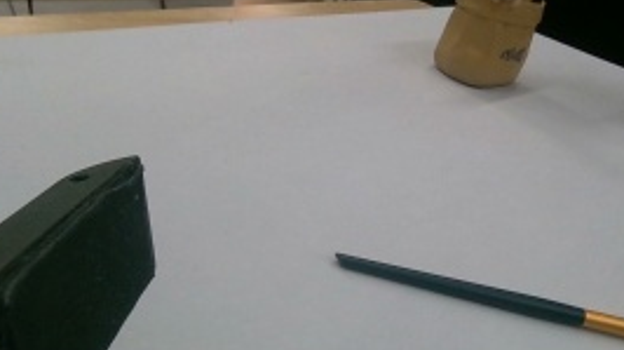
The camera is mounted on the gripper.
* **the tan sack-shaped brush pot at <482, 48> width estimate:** 7cm
